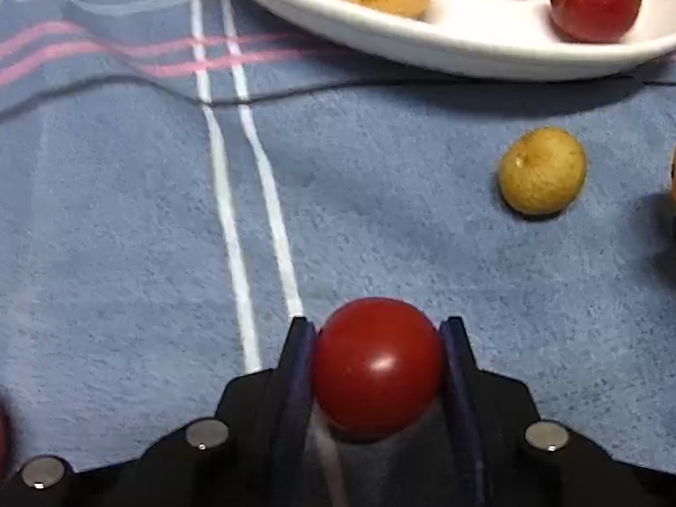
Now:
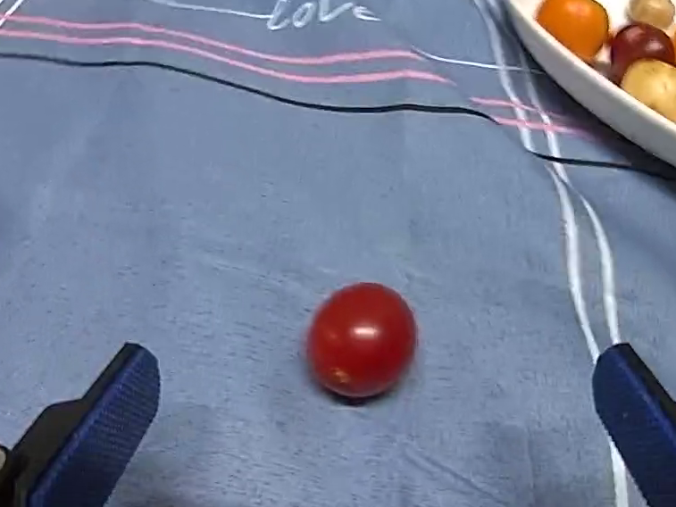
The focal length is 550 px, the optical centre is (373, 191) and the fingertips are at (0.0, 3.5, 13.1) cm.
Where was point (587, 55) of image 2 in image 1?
out of view
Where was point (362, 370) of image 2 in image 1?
out of view
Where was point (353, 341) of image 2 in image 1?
out of view
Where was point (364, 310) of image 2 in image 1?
out of view
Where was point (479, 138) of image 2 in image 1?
[120, 114]
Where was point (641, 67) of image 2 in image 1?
out of view
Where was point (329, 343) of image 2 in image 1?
out of view
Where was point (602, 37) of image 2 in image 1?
out of view
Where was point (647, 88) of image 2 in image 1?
out of view
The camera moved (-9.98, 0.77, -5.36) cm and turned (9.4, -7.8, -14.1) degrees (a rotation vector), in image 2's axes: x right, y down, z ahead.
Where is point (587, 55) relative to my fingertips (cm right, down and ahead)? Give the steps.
Match in image 1: out of view, so can't triangulate
Depth by eye ≈ 28.6 cm
Right of the camera ≈ 12.0 cm
Down from the camera ≈ -7.6 cm
From the fingertips = (right, down, depth) - fingertips = (12.0, -7.6, 28.6) - (0.0, 3.5, 13.1) = (12.0, -11.1, 15.5) cm
Between the fingers? no
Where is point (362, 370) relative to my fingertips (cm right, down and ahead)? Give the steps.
Match in image 1: out of view, so can't triangulate
Depth by eye ≈ 13.7 cm
Right of the camera ≈ -0.3 cm
Down from the camera ≈ 4.7 cm
From the fingertips = (right, down, depth) - fingertips = (-0.3, 4.7, 13.7) - (0.0, 3.5, 13.1) = (-0.3, 1.2, 0.6) cm
Between the fingers? maybe
